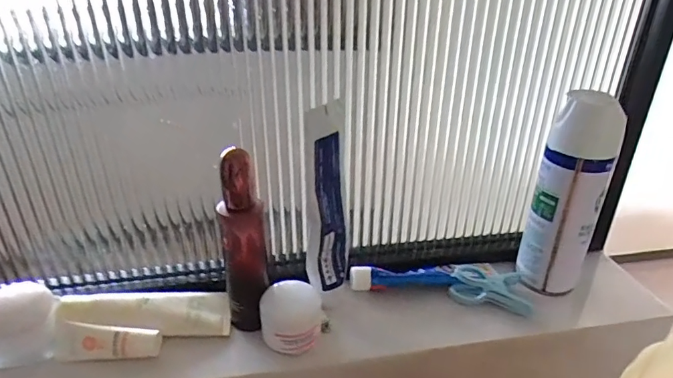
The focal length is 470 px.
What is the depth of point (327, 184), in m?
0.441
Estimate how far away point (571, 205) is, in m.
0.456
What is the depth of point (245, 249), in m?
0.418
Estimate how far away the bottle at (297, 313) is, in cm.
45.1
